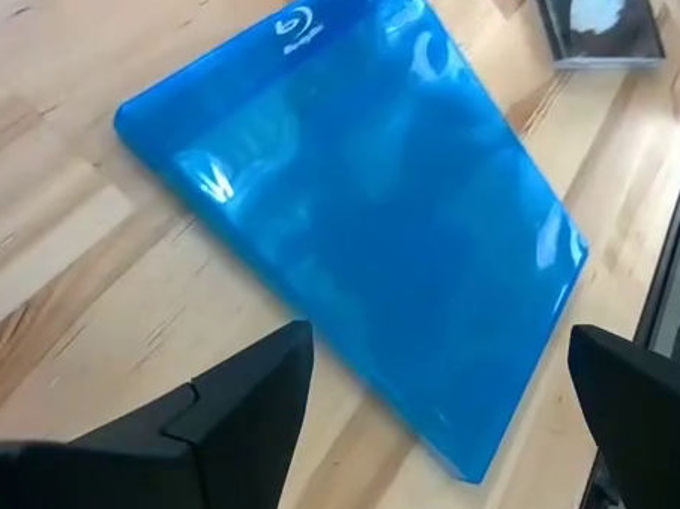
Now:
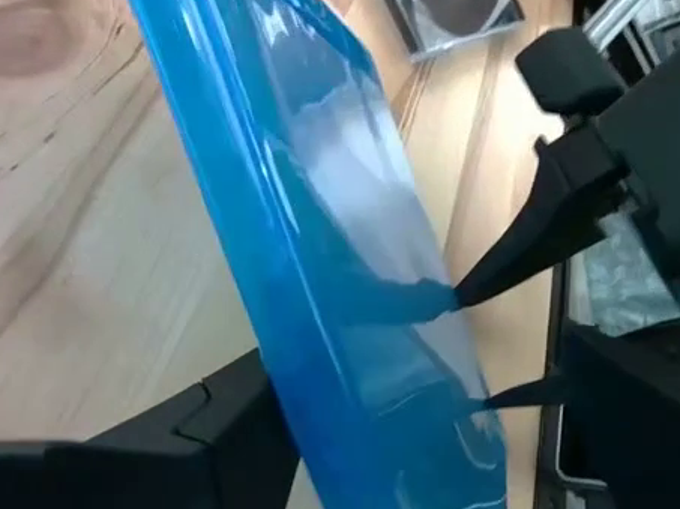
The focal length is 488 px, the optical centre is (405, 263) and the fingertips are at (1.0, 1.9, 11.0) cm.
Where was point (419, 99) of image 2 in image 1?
[552, 103]
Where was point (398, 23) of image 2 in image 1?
[549, 35]
